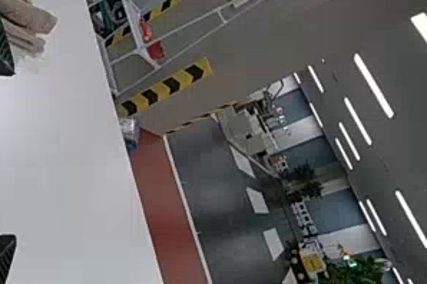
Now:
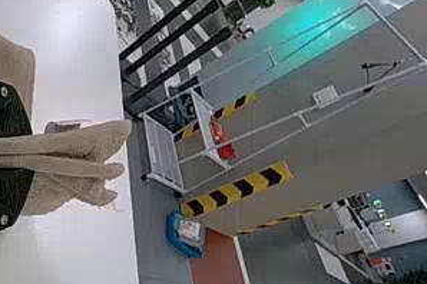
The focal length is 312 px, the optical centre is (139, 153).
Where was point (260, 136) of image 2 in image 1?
[185, 36]
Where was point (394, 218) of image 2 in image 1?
[291, 124]
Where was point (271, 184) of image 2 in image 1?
[195, 79]
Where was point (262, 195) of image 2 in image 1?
[188, 91]
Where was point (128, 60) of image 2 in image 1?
out of view
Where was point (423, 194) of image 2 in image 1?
[313, 102]
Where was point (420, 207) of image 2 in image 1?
[310, 113]
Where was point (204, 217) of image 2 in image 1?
[137, 116]
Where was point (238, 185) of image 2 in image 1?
[167, 83]
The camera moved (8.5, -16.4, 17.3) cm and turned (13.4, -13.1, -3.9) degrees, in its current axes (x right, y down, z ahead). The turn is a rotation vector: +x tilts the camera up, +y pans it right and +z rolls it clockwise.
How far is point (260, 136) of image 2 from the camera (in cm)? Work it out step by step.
Match in image 1: (185, 36)
Lens distortion: small
Corrected for the turn = (185, 36) rotated by (-13.4, 13.1, 3.9) degrees = (263, 115)
Disparity in y = 115 - 136 = -21 px
Pixels from centre = 115 - 153 = -38 px
Depth = (focal length * move down - pixels from centre * move ahead) / disparity = (312 * (-16.4) - (-38) * 17.3) / (-21) = (-5116.8 - (-657.4)) / (-21) = -4459.4 / (-21) = 212.4 cm
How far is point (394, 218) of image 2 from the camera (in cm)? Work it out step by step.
Match in image 1: (291, 124)
Lens distortion: small
Corrected for the turn = (291, 124) rotated by (-13.4, 13.1, 3.9) degrees = (394, 214)
Disparity in y = 214 - 218 = -4 px, too small to triangulate
Estimated depth ≈ 1071.1 cm
